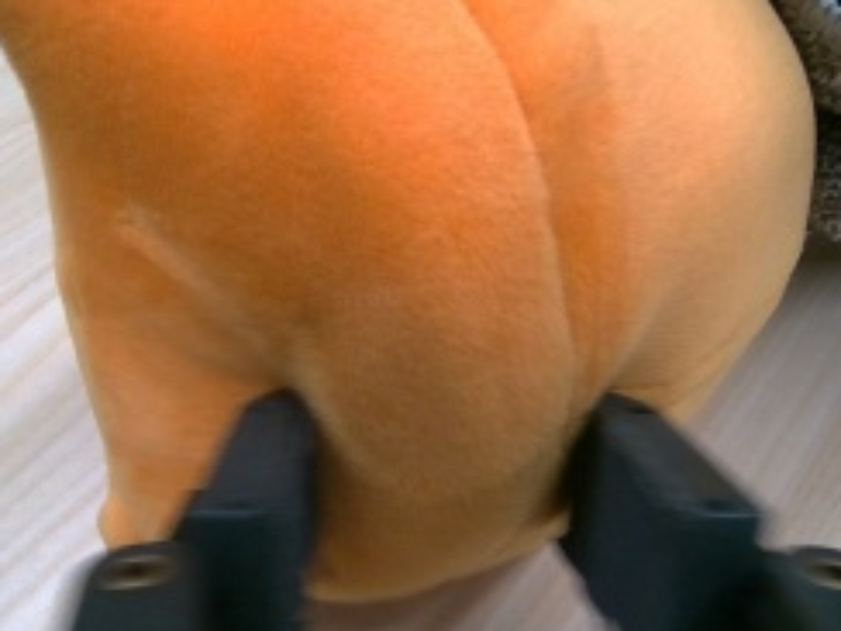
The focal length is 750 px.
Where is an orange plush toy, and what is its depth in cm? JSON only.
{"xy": [429, 212], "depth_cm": 7.5}
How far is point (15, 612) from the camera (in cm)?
15.0
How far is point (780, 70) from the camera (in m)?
0.099
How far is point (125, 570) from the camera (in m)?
0.069
